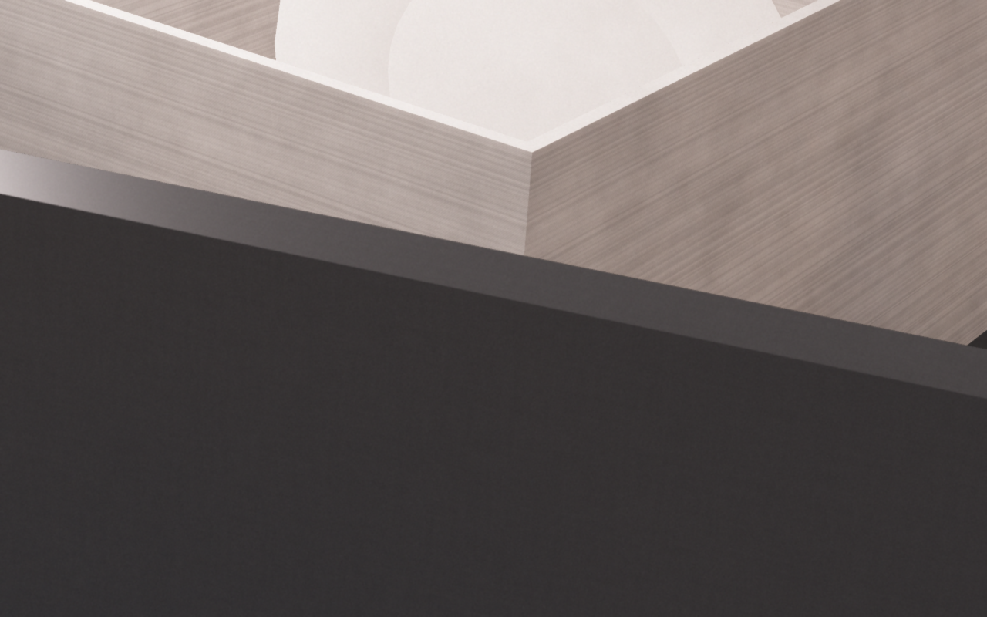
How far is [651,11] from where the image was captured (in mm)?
1134

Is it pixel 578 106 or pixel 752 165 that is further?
pixel 578 106

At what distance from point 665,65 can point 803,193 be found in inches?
5.58

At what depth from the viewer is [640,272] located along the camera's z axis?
91.0cm

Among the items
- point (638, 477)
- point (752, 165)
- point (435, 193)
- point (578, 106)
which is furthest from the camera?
point (578, 106)

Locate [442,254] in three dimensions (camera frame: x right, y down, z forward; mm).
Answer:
(-10, -11, 492)

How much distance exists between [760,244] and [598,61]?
164 mm

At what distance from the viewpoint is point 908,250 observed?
1.118m

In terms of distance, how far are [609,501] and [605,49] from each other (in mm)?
651

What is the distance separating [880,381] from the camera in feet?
1.501

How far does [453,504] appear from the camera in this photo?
49.9 cm

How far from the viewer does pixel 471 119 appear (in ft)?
3.558

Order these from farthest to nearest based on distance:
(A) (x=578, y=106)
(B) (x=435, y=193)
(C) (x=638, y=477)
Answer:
(A) (x=578, y=106) → (B) (x=435, y=193) → (C) (x=638, y=477)

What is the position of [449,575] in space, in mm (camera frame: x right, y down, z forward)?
(-9, 53, 506)

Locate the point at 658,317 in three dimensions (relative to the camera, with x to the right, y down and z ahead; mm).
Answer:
(31, 2, 473)

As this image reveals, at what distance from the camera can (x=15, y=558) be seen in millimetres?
541

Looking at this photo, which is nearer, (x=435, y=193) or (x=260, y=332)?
(x=260, y=332)

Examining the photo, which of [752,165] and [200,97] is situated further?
[752,165]

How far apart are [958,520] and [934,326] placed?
71.9 centimetres

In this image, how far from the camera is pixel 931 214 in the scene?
44.37 inches

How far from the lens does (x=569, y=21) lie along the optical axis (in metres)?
1.120

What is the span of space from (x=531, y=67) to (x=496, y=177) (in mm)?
279

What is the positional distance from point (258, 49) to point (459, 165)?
0.520 m
